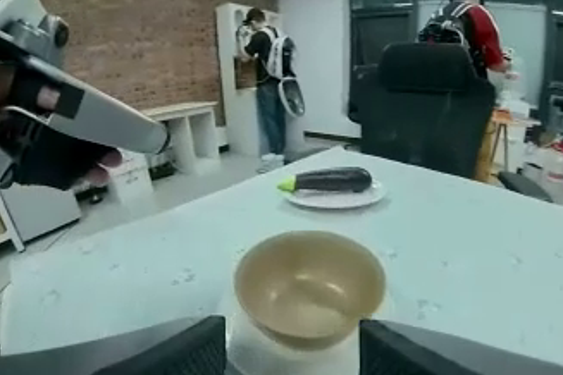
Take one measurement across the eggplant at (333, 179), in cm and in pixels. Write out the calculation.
True span ~ 14.8 cm
Endpoints: (284, 179), (372, 179)
Span in the image = 372 - 284 = 88 px
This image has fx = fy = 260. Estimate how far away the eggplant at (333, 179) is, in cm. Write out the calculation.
Depth = focal length * true span / span in the image = 260 * 14.8 / 88 = 43.7 cm
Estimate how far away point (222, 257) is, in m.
0.299
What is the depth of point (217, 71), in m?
3.170
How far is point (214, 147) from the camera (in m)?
2.806
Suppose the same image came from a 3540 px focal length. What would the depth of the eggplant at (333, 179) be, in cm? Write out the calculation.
Depth = focal length * true span / span in the image = 3540 * 14.8 / 88 = 595.4 cm
